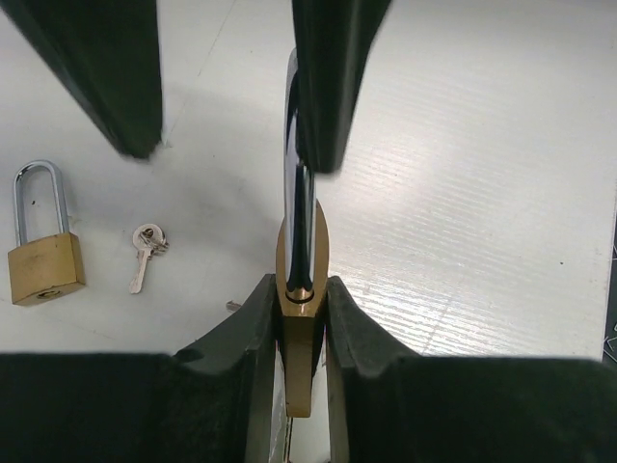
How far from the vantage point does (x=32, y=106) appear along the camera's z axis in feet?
0.668

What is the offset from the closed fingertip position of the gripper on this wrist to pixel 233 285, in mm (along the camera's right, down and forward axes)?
(-33, 5, 30)

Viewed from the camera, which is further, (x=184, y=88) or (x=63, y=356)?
(x=184, y=88)

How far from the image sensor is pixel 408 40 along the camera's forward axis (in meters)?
0.220

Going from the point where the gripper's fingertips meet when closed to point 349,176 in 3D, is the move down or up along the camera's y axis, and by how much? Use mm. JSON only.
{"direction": "up", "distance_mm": 50}

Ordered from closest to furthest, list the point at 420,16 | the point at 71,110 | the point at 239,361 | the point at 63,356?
the point at 63,356
the point at 239,361
the point at 71,110
the point at 420,16

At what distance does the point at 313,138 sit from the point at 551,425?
0.059 metres

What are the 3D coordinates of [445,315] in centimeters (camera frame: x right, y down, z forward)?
(6.4, 3.7, 17.8)

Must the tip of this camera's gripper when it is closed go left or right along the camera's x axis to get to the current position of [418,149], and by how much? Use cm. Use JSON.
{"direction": "right", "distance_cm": 6.1}

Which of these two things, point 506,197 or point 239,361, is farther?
point 506,197

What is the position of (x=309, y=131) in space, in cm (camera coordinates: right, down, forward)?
(0.0, -2.0, 7.3)

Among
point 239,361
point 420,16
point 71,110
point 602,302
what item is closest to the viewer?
point 239,361

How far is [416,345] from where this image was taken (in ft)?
0.570

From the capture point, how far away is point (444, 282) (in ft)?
0.597

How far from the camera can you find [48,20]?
6.3 centimetres

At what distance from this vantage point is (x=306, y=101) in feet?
0.223

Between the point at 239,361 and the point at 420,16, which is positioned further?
the point at 420,16

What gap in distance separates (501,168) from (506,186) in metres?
0.011

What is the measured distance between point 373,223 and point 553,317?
0.098 metres

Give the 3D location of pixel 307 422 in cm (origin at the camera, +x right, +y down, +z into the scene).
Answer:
(-0.2, 8.2, 16.4)

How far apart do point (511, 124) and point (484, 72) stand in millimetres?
36

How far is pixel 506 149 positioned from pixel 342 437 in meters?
0.189

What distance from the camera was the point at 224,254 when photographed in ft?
0.602

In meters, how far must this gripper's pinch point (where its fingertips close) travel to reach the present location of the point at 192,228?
0.071

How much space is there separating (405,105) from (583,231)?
114 mm

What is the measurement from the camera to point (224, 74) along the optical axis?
0.211 m

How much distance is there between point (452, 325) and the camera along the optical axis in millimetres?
177
